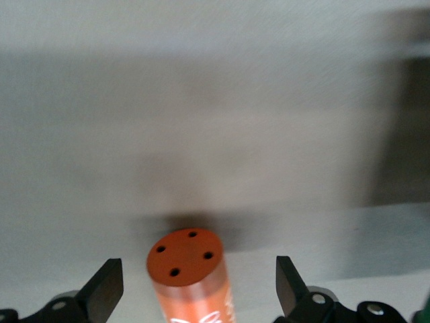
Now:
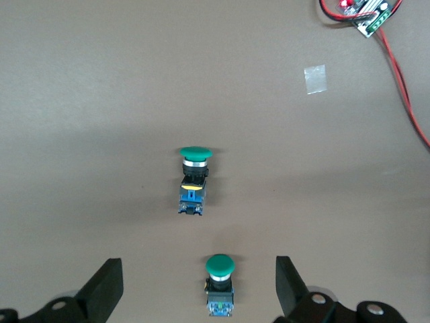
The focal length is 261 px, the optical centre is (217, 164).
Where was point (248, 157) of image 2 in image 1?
out of view
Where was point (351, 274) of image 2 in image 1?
[174, 208]
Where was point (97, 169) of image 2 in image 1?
out of view
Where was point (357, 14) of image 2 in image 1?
out of view
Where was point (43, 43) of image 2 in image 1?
out of view
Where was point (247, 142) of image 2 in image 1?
out of view
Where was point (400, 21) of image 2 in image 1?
out of view
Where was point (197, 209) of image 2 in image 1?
out of view
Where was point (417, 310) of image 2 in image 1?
[305, 271]
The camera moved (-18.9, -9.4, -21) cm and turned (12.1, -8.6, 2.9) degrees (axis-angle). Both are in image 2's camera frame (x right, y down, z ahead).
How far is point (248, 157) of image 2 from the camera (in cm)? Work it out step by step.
Same point in image 1: out of view, so can't triangulate
Depth ~ 32.8 cm
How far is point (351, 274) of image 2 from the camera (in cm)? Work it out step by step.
Same point in image 1: (174, 208)
Lens distortion: small
Corrected for the turn = (174, 208) rotated by (-12.1, 8.6, -2.9) degrees = (216, 268)
Shift in x = 216 - 351 = -135 px
Pixels from centre = 216 - 217 = -1 px
Depth = (focal length * move right - pixels from centre * move ahead) / shift = (261 * (-18.9) - (-1) * (-21)) / (-135) = (-4932.9 - 21) / (-135) = -4953.9 / (-135) = 36.7 cm
